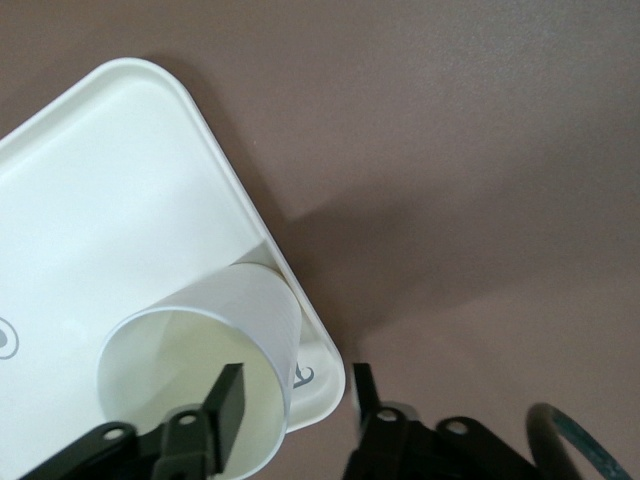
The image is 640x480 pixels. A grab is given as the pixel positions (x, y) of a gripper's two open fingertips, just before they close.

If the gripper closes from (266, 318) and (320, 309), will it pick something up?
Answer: Yes

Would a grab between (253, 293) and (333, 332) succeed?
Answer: No

